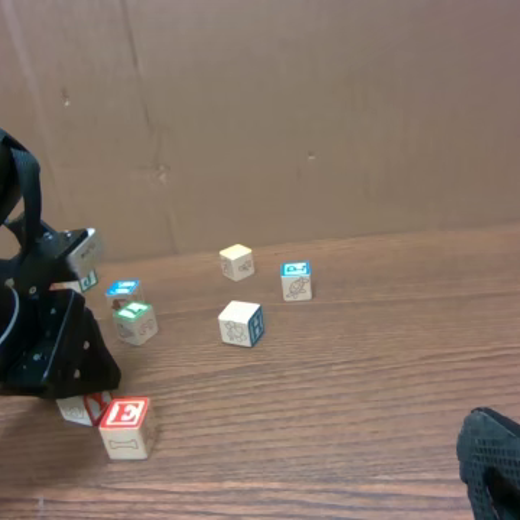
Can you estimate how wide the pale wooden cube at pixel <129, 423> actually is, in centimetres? 3.9 cm
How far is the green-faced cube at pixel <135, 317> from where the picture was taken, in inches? 17.9 in
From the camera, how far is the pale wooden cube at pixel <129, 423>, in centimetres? 32.5 cm
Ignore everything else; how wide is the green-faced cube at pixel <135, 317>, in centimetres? 3.8 cm
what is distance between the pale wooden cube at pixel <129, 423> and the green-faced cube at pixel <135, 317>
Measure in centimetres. 14.4 cm
